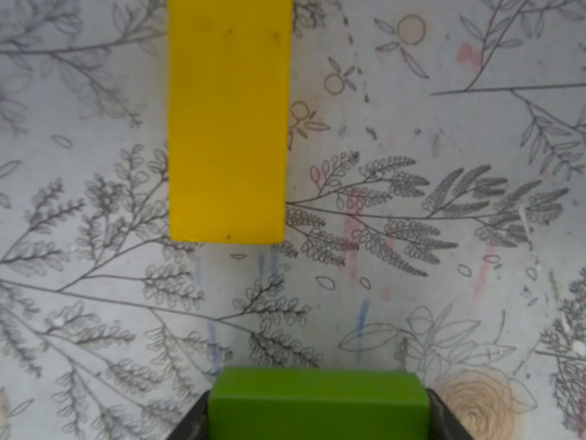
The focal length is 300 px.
- From the camera, how far is the yellow block near (x=228, y=103)? Report lengths in cm.
= 7.8
- In this picture, how far from the camera is the surface at (x=407, y=309)? Report lengths in cm.
= 10.0
- Between the yellow block near (x=228, y=103) and the surface at (x=84, y=423), how far is it? Report lengths in cm.
= 10.6
- What's the z-distance of the surface at (x=486, y=114) from the camera? Report lengths in cm.
= 9.3
- Compute the depth of the surface at (x=114, y=17) in camera coordinates. Report lengths in cm.
= 9.1
- how far between the surface at (x=486, y=114) and the surface at (x=194, y=324)
Report lengths in cm.
= 11.2
- Let me know the depth of the surface at (x=194, y=324). Report lengths in cm.
= 10.0
- Work out how far the surface at (x=208, y=333) is from the camera's viewpoint. Report lengths in cm.
= 10.0
